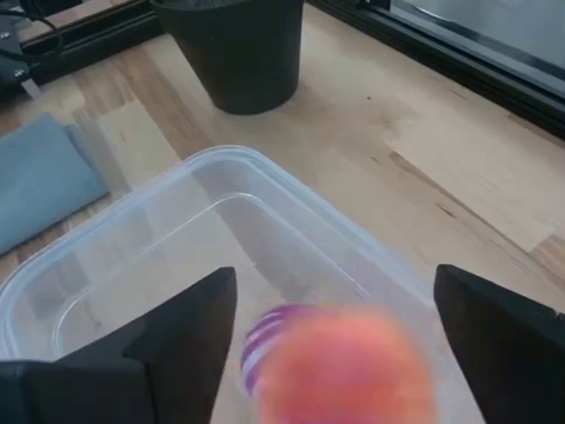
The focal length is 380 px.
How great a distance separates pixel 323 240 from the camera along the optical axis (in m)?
0.165

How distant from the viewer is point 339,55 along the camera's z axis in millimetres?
370

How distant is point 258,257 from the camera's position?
0.789 ft

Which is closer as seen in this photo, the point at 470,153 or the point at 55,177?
the point at 470,153

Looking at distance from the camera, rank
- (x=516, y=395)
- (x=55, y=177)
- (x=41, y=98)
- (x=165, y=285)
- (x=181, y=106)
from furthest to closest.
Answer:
(x=41, y=98) → (x=181, y=106) → (x=55, y=177) → (x=165, y=285) → (x=516, y=395)

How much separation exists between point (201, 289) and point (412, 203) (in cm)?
19.3

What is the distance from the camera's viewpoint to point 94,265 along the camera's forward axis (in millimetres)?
161

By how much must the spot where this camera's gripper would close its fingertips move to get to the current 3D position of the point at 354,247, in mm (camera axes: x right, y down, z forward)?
(13, -5, 43)

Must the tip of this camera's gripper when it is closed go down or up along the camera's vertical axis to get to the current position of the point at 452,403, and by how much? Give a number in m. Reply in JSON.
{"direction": "down", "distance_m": 0.071}

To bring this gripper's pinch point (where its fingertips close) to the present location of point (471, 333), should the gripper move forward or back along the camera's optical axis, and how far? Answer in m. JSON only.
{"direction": "back", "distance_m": 0.024}

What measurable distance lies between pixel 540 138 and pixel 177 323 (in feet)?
0.963

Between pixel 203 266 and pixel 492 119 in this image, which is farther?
pixel 492 119

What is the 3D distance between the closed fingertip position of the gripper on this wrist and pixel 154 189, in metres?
0.099

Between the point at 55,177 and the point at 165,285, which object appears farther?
the point at 55,177

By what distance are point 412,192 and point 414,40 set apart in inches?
6.71

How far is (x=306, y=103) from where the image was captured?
333 mm

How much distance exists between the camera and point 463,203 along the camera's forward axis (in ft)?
0.799

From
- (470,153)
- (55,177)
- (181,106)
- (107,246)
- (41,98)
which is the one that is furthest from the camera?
(41,98)

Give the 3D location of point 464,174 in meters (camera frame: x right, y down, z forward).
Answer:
(0.125, -0.026, 0.257)

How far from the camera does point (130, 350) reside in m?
0.062

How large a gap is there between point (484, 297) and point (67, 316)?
15.2cm

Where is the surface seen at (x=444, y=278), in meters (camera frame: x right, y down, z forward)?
(0.042, 0.017, 0.098)

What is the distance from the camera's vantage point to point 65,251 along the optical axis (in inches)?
6.09

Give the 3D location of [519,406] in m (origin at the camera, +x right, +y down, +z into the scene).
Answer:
(0.045, 0.037, 0.069)

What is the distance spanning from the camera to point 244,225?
25.6 cm

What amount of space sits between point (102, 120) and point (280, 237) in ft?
0.746

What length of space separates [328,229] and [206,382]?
0.282ft
